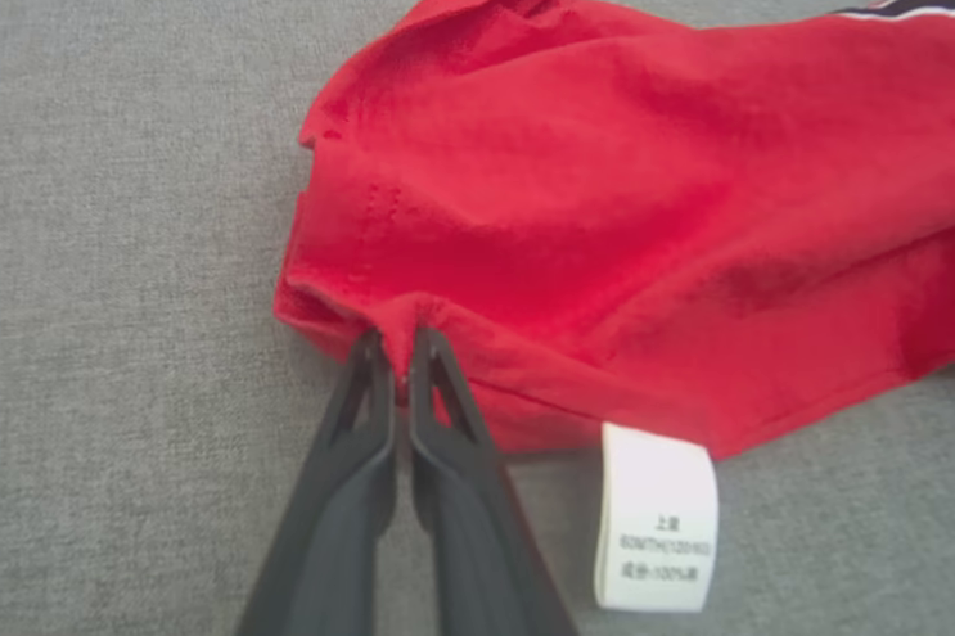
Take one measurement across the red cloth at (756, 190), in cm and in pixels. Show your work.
Actual size ≈ 10.8 cm
Edges: (753, 445), (759, 26)
Apparent size = √((759 - 753)² + (445 - 26)²) = 419 px
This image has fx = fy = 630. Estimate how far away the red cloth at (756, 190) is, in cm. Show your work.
Depth = focal length × actual size / apparent size = 630 × 10.8 / 419 = 16.2 cm
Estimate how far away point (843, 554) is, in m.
0.14
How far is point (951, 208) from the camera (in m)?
0.15
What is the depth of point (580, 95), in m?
0.16
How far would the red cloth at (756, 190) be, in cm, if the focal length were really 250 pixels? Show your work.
Depth = focal length × actual size / apparent size = 250 × 10.8 / 419 = 6.4 cm
